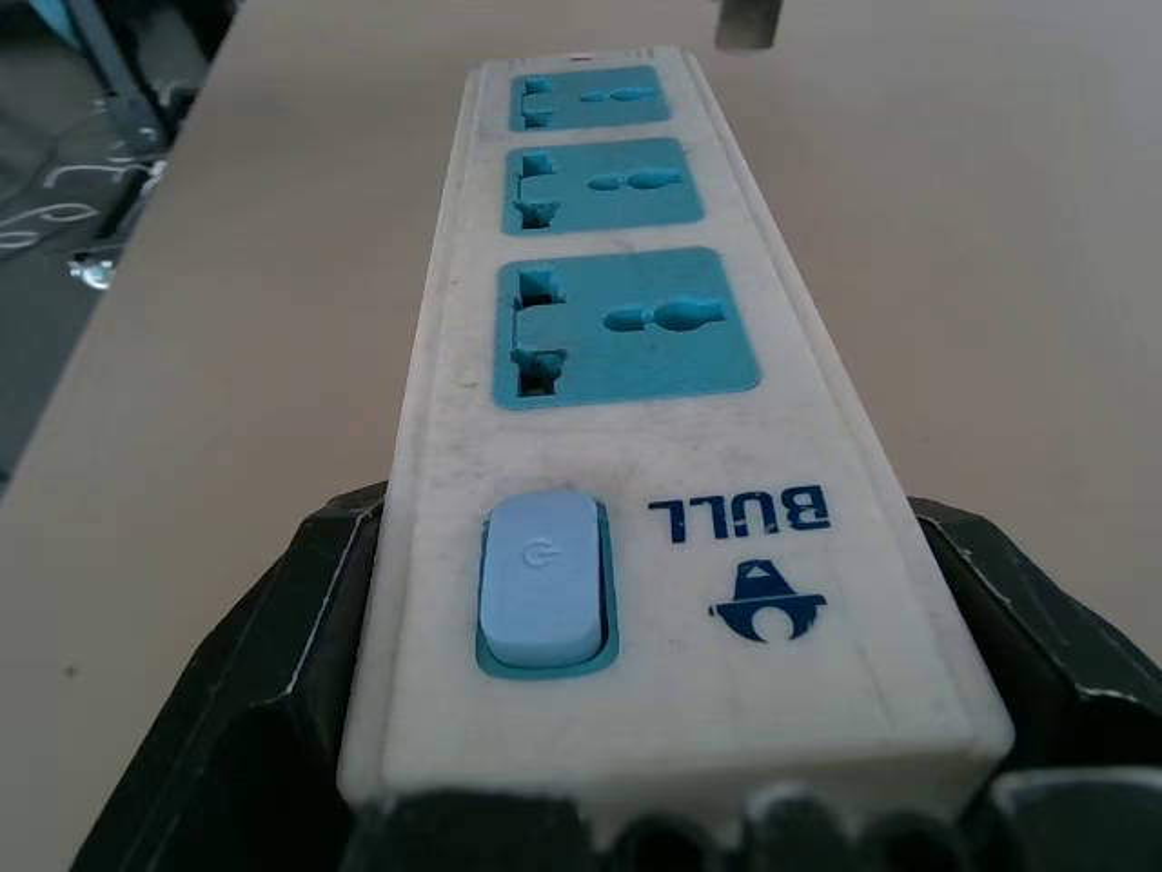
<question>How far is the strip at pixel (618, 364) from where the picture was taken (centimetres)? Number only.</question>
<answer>9.2</answer>
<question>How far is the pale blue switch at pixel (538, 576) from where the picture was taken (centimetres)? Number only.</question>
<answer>6.7</answer>
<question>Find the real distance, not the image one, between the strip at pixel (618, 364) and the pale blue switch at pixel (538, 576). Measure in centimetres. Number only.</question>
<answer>3.5</answer>
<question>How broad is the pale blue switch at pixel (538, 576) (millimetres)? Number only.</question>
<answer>11</answer>
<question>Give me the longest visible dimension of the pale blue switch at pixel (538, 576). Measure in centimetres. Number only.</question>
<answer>1.7</answer>
